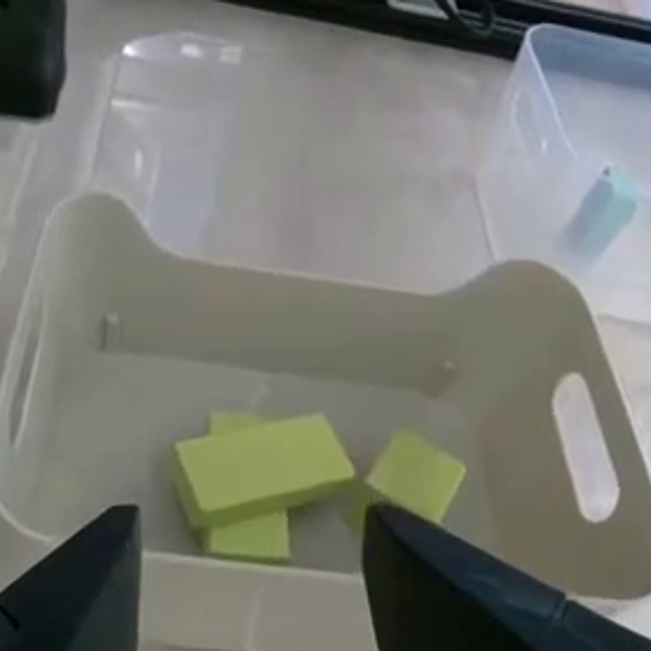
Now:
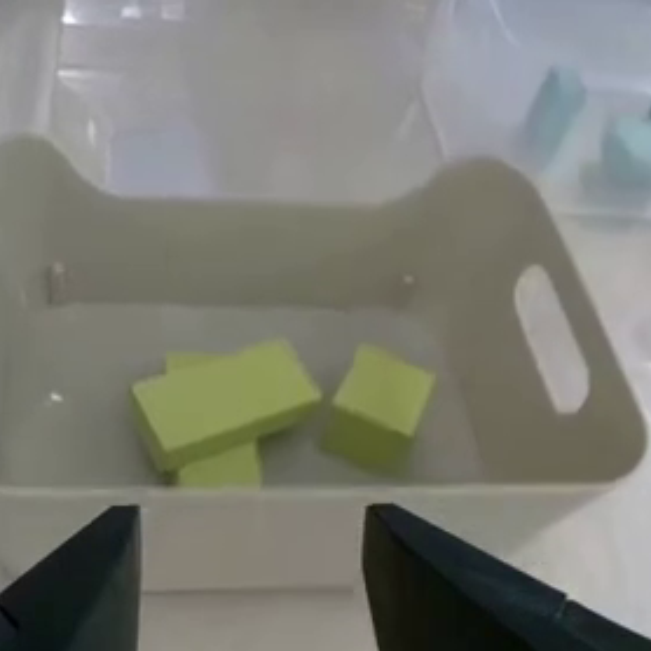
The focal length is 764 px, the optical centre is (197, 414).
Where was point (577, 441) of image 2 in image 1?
[602, 551]
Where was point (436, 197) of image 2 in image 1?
[486, 294]
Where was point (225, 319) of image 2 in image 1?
[267, 384]
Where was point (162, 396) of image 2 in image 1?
[203, 457]
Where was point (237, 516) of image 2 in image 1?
[271, 590]
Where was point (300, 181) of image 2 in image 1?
[351, 255]
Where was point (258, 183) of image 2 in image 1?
[310, 253]
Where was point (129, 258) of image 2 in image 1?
[184, 317]
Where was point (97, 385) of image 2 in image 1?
[138, 435]
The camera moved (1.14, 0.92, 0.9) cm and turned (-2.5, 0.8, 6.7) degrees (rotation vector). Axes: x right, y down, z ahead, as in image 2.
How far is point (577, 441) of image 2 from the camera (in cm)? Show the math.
Same point in image 1: (602, 551)
Lens distortion: small
With the camera's turn undone = (602, 551) rotated by (2.5, -0.8, -6.7) degrees = (597, 469)
Shift in y = 469 - 441 = 28 px
Pixels from centre = 469 - 414 = 55 px
Depth = (focal length × move down - pixels from centre × move ahead) / shift = (764 × 0.92 - 55 × 0.9) / 28 = (702.88 - 49.5) / 28 = 653.38 / 28 = 23.3 cm
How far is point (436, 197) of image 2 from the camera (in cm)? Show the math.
Same point in image 1: (486, 294)
Lens distortion: small
With the camera's turn undone = (486, 294) rotated by (2.5, -0.8, -6.7) degrees = (458, 228)
Shift in y = 228 - 197 = 31 px
Pixels from centre = 228 - 414 = -186 px
Depth = (focal length × move down - pixels from centre × move ahead) / shift = (764 × 0.92 - (-186) × 0.9) / 31 = (702.88 - (-167.4)) / 31 = 870.28 / 31 = 28.1 cm
